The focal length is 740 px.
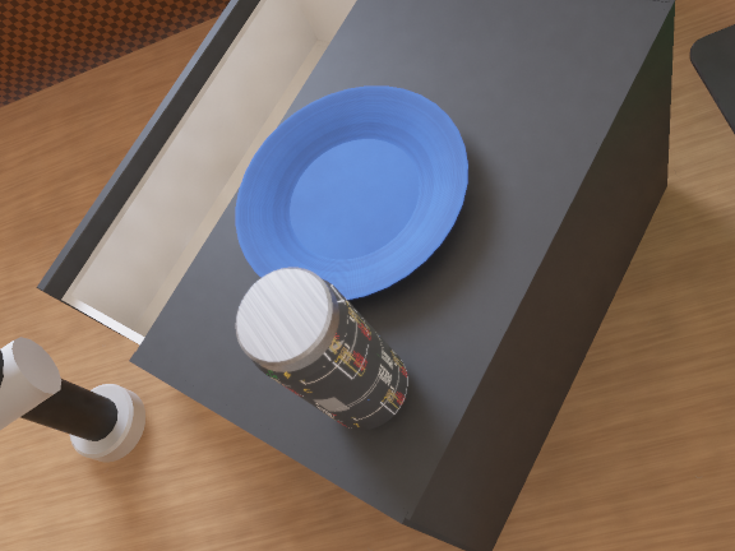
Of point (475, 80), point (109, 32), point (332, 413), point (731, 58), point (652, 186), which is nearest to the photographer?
point (332, 413)

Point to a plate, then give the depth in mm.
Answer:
[354,189], 622 mm

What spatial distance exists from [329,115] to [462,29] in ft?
0.466

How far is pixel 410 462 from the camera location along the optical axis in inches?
20.22

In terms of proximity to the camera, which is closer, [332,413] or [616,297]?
[332,413]

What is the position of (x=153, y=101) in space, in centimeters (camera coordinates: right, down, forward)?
(-35.1, -28.6, 120.4)

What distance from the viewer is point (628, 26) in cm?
60.4

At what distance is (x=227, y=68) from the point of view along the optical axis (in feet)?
2.643

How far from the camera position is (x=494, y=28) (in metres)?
0.649

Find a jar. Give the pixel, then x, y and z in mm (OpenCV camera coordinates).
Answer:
(320, 348), at (-26, 41, 409)

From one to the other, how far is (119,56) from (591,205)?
3.306 feet

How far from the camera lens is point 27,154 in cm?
125.5

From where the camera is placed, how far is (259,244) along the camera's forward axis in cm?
61.6

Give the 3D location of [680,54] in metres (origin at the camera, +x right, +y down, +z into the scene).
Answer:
(0.388, -0.274, 0.917)

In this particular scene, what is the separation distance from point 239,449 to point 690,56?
2.392 feet

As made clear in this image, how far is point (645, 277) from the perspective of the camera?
2.678 feet

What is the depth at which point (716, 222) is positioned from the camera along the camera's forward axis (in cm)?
81.5

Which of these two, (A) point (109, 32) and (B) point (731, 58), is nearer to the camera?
(B) point (731, 58)

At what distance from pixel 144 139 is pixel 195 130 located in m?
0.063
